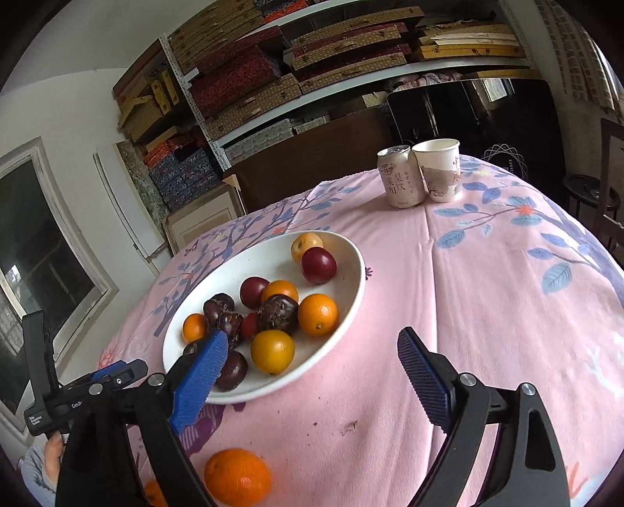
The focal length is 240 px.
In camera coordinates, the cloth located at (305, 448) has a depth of 135 millimetres.
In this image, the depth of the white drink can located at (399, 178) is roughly 321 millimetres.
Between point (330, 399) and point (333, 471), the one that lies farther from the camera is point (330, 399).
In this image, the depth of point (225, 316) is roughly 219 millimetres.
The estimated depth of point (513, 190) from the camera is 239 millimetres.
